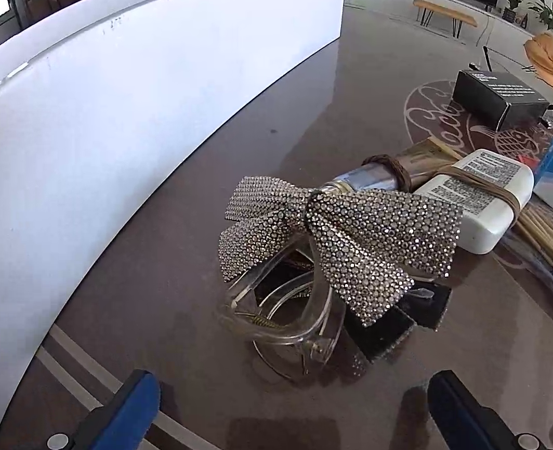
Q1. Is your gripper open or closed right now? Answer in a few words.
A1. It is open

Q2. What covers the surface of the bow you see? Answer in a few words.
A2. Rows of small shiny rhinestones

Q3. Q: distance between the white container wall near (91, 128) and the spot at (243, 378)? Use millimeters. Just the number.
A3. 118

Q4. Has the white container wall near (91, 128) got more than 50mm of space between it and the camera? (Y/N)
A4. Y

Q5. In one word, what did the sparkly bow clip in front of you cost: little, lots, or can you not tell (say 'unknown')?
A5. Unknown

